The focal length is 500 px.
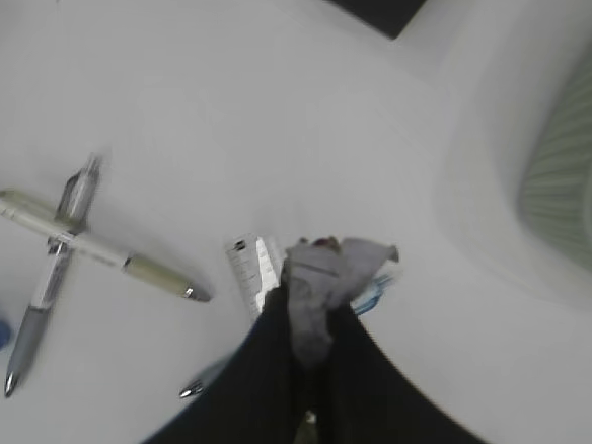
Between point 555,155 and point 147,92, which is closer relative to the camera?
point 555,155

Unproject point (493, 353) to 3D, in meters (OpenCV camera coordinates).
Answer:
(0.129, 0.085, 0.328)

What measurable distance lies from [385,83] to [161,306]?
20.1cm

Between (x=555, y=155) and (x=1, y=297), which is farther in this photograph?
(x=1, y=297)

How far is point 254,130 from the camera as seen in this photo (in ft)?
1.030

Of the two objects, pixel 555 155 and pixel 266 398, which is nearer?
pixel 266 398

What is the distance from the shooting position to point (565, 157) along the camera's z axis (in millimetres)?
264

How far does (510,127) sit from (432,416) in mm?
291

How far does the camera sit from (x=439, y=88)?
1.039 feet

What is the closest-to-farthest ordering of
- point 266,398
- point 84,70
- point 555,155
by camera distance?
point 266,398
point 555,155
point 84,70

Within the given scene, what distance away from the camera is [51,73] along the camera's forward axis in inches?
12.08

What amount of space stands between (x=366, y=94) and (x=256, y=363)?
258 millimetres

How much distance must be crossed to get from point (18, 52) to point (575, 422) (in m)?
0.425

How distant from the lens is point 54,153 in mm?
310

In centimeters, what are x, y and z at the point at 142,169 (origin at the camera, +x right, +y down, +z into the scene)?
(-9.6, -3.3, 31.3)

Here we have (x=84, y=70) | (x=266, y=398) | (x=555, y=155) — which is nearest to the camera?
(x=266, y=398)

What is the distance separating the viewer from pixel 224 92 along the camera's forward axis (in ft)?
1.023

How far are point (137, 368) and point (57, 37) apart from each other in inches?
8.28

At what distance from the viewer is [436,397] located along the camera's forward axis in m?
0.328

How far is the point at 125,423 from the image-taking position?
321 mm

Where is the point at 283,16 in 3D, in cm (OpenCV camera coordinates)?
(-0.8, -13.0, 31.0)

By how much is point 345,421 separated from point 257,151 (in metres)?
0.258

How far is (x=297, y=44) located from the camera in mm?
312
